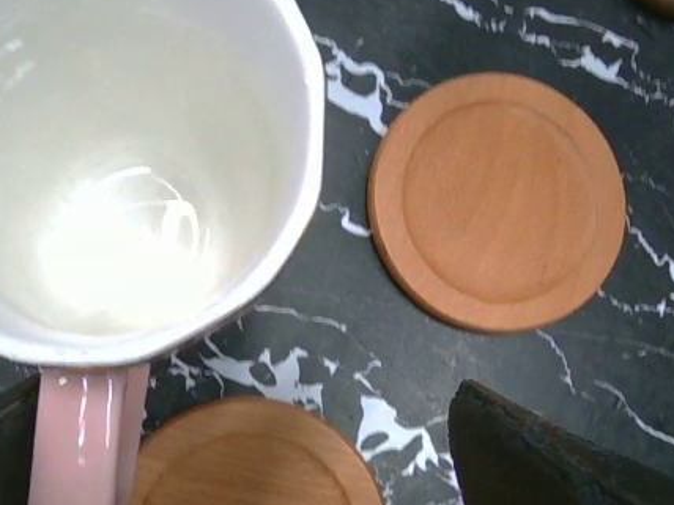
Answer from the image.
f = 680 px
versus the orange-brown coaster at pixel (496, 189), the pale pink cup in camera depth: closer
The gripper backs away from the orange-brown coaster at pixel (496, 189) by moving to the left.
Carrying the orange-brown coaster at pixel (496, 189) to the pale pink cup means a horizontal move to the left in the frame.
